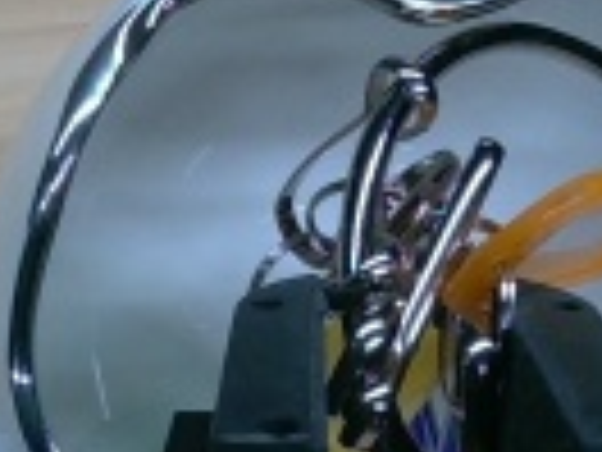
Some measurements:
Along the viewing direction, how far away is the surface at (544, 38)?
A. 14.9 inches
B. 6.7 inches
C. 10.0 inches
B
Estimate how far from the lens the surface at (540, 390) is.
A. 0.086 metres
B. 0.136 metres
A
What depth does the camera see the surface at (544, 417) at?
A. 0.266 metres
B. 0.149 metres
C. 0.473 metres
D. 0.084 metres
D
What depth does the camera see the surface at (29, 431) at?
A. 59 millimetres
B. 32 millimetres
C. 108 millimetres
C
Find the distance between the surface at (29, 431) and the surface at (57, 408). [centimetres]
0.6 centimetres
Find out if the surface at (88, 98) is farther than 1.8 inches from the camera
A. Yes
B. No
A
